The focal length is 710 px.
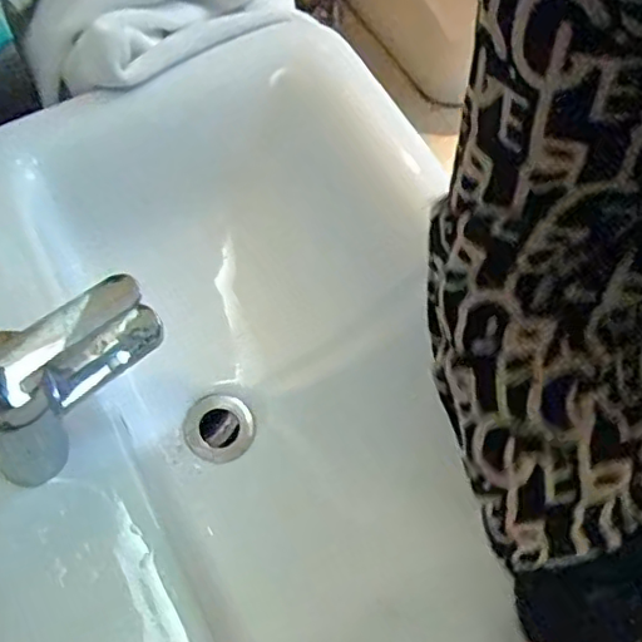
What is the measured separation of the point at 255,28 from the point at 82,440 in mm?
376

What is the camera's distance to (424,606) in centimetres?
48.5

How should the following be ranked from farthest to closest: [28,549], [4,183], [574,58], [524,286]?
[4,183], [28,549], [524,286], [574,58]

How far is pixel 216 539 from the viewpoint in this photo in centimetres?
53.7

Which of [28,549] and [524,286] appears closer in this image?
[524,286]

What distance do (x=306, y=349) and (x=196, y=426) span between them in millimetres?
116

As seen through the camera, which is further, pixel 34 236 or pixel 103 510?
pixel 34 236

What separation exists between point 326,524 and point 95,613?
7.66 inches

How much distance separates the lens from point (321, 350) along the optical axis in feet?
2.012

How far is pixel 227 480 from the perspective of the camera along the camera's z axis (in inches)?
22.61

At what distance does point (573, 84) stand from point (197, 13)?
1.492 ft

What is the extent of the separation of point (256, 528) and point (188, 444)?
9.2 cm

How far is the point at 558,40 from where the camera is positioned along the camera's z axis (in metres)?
0.231

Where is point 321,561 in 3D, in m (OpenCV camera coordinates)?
(0.000, 0.177, 0.525)

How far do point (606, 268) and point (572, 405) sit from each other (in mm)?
59

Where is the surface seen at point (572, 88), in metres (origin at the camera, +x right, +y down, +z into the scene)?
(0.080, -0.075, 0.241)

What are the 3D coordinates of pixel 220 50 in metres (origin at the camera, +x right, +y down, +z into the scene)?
(-0.086, -0.227, 0.597)

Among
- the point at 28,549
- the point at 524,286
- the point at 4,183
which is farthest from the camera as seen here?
the point at 4,183

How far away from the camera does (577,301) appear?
29.9cm

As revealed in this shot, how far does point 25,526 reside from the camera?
424 mm

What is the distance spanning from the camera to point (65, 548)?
42.4 cm

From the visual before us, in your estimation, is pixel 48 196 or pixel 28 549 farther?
pixel 48 196

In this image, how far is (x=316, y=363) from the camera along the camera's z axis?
61.2 centimetres
